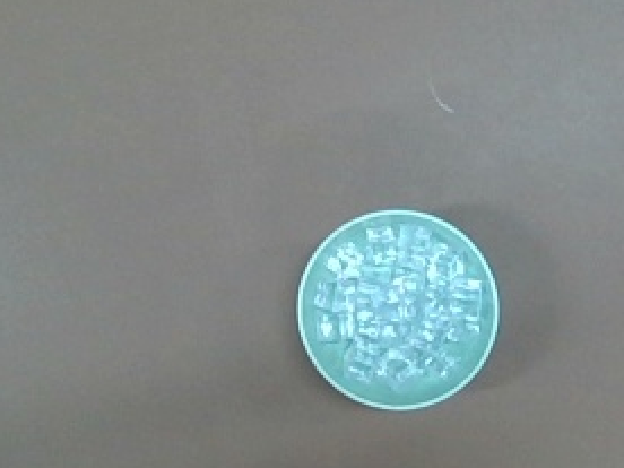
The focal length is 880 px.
From where this photo was taken, how far away is point [613, 177]?
Answer:
603 mm.
What depth does the camera see point [35, 84] at?
Answer:
679 mm.
What's the distance to point [573, 5] from the camera position?
Answer:
607 mm.
From the camera, how far is point [256, 44]?
Answer:
649 mm.
For the log: distance between point [114, 229] and point [613, 177]?
Answer:
362 mm.
